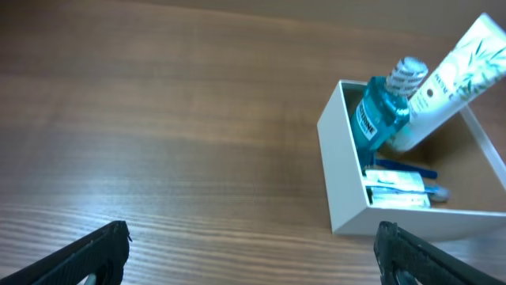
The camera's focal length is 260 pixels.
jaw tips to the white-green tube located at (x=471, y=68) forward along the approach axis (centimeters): 21.6
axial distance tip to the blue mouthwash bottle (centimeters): 22.3
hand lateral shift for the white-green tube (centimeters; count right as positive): +24.0
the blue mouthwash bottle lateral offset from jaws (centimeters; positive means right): +15.5
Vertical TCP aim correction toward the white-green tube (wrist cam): up
